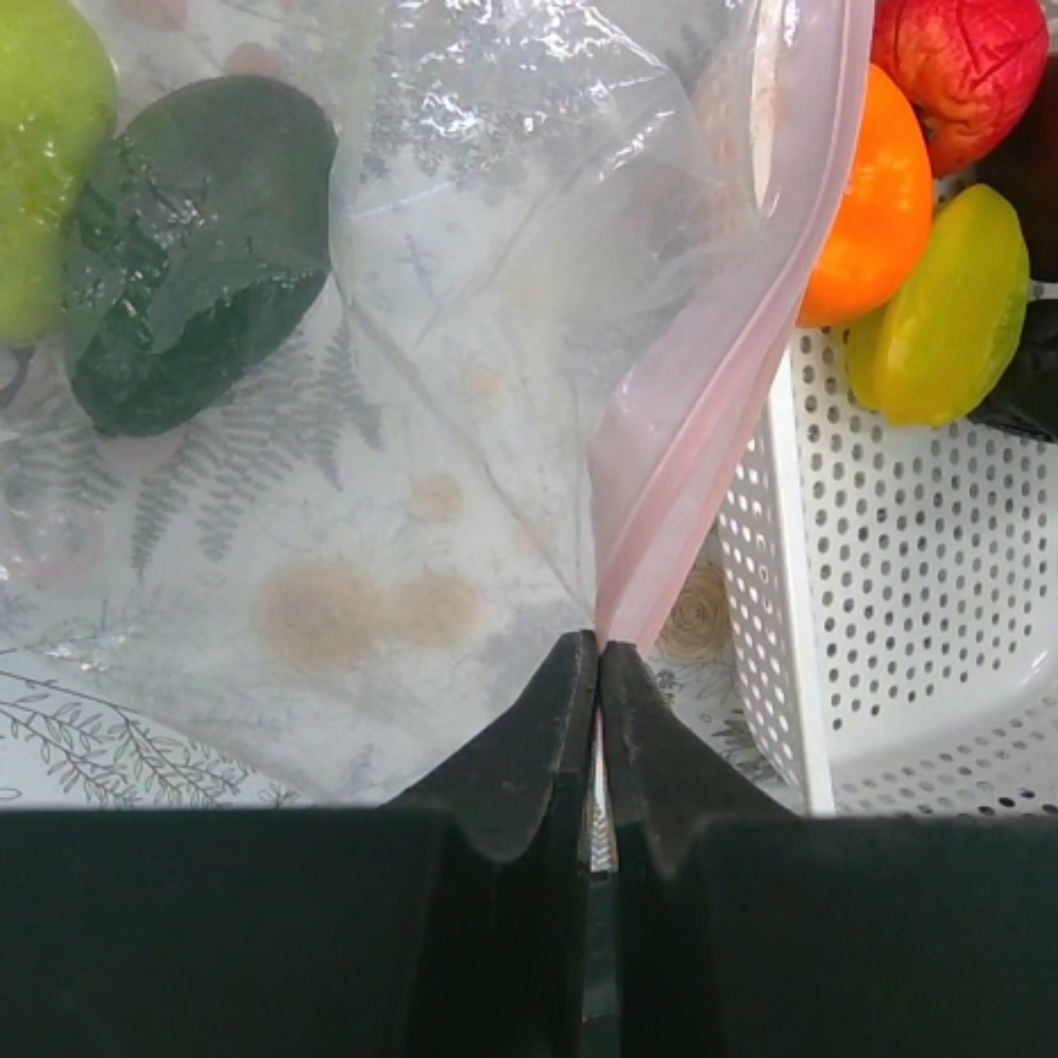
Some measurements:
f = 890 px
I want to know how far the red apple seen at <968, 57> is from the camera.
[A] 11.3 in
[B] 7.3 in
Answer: A
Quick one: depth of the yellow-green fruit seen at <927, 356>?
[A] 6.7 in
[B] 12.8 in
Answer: B
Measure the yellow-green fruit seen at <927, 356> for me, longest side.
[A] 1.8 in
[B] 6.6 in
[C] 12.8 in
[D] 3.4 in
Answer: D
